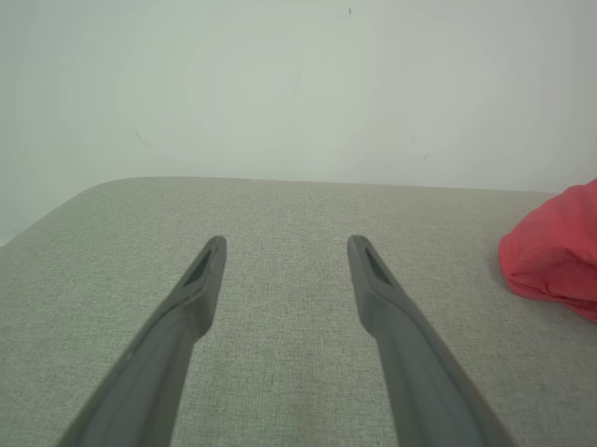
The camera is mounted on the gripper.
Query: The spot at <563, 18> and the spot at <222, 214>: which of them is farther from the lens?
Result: The spot at <563, 18>
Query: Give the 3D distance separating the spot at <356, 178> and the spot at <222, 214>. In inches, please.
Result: 14.5 inches
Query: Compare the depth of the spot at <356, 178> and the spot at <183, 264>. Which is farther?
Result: The spot at <356, 178>
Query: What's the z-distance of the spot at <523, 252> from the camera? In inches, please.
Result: 9.7 inches
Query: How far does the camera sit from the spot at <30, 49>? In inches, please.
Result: 20.5 inches
